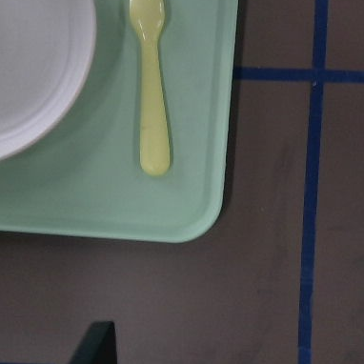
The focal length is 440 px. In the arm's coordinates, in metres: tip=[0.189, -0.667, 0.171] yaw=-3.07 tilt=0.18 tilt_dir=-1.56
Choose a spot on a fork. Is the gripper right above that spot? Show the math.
Fork: at (151, 72)
Spot straight below the gripper: (231, 262)
Offset right in the image ≈ -0.056 m
Offset up in the image ≈ 0.143 m
Image right, in the arm's axes = (cos(yaw), sin(yaw)) = (cos(-3.07), sin(-3.07)) = (-0.997, -0.072)
Image up, in the arm's axes = (-sin(yaw), cos(yaw)) = (0.072, -0.997)
Move = offset right × image right + offset up × image up = -0.056 × (-0.997, -0.072) + 0.143 × (0.072, -0.997) = (0.066, -0.139) m
Goal = tip + move = (0.189, -0.667) + (0.066, -0.139) = (0.255, -0.806) m
Length of the move = √(0.066² + (-0.139)²) = 0.154 m
Lined up (within 0.02 m)? 0.154 ≥ 0.02, so no
